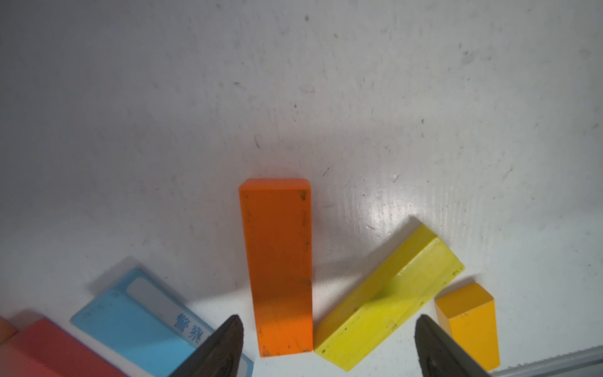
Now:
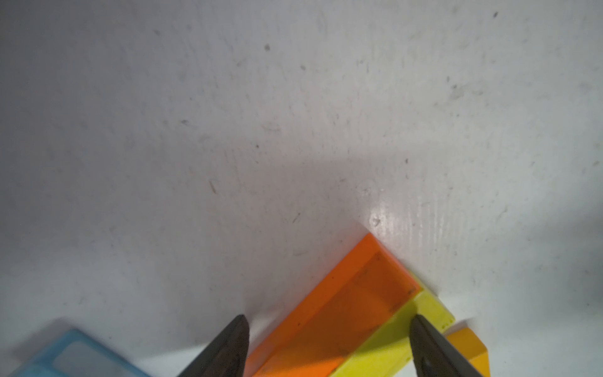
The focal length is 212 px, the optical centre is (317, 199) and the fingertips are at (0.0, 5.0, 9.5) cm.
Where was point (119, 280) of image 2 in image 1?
[175, 225]
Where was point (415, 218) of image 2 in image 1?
[429, 175]
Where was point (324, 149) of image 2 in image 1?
[351, 109]
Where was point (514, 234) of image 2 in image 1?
[519, 193]
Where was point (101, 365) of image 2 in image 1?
[160, 300]
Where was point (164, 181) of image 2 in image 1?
[217, 136]
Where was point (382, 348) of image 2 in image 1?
[394, 298]
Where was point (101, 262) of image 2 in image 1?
[162, 208]
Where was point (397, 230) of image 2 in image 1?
[413, 185]
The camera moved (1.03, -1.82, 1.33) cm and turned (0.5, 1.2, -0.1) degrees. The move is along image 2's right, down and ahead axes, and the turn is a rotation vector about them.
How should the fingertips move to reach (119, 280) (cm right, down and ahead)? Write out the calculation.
Match in image 1: (175, 225)
Lens distortion: small
With the camera's turn undone = (175, 225) rotated by (-0.5, -1.2, 0.1) degrees = (168, 227)
Disparity in y = 227 - 280 = -53 px
Pixels from centre = 227 - 199 = 28 px
Depth = (focal length * move down - pixels from centre * move ahead) / disparity = (212 * (-1.82) - 28 * 1.33) / (-53) = (-385.84 - 37.24) / (-53) = -423.08 / (-53) = 8.0 cm
Right of the camera: about -7.5 cm
Down from the camera: about 2.9 cm
Offset = (right, down, depth) - fingertips = (-7.5, 2.9, 8.0) - (0.0, 5.0, 9.5) = (-7.5, -2.1, -1.5) cm
Between the fingers? no
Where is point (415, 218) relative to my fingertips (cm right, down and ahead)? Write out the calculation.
Match in image 1: (429, 175)
Lens distortion: small, but non-square pixels can throw off triangulation
Depth: about 9.3 cm
Right of the camera = (x - centre x) * depth / focal length = (415 - 317) * 9.3 / 212 = 4.3 cm
Down from the camera = (y - centre y) * depth / focal length = (218 - 199) * 9.3 / 212 = 0.8 cm
Offset = (right, down, depth) - fingertips = (4.3, 0.8, 9.3) - (0.0, 5.0, 9.5) = (4.3, -4.2, -0.2) cm
Between the fingers? no
